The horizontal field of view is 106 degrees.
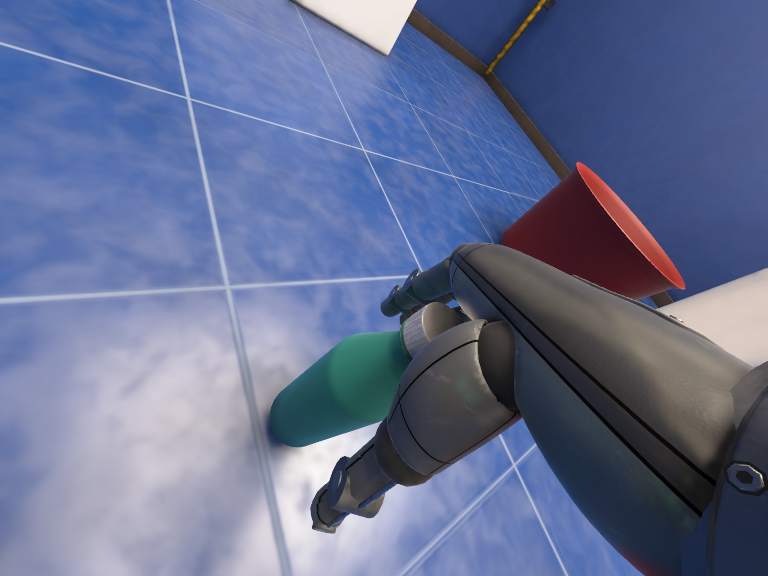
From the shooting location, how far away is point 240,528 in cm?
23.0

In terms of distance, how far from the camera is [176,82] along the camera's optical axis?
16.99 inches

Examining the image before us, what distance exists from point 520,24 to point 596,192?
1.644 metres

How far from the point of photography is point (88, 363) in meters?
0.230

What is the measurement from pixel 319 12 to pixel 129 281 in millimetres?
1005

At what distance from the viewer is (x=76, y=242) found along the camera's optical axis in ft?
0.870

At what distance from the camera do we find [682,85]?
1354 millimetres

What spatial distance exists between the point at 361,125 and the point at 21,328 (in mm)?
662

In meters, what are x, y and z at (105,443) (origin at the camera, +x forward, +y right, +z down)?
(0.214, -0.205, 0.114)

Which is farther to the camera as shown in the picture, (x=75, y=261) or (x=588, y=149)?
(x=588, y=149)

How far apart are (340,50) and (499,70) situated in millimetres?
1681

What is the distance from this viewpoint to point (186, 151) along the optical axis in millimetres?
380

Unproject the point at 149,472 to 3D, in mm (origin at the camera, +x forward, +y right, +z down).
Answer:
(218, -176, 139)

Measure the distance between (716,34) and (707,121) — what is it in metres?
0.360

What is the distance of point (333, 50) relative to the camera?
82.1 centimetres

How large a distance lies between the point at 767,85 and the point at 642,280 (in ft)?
4.783

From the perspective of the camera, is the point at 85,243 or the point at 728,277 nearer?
the point at 85,243

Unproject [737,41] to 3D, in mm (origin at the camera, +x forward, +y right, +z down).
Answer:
(1225, 1490, -1039)

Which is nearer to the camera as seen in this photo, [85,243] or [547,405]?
[547,405]

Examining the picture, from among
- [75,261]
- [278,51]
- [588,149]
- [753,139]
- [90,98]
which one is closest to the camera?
[75,261]

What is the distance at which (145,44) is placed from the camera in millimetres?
436

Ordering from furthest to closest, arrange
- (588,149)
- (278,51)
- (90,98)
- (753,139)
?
(588,149) → (753,139) → (278,51) → (90,98)

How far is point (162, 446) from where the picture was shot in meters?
0.229
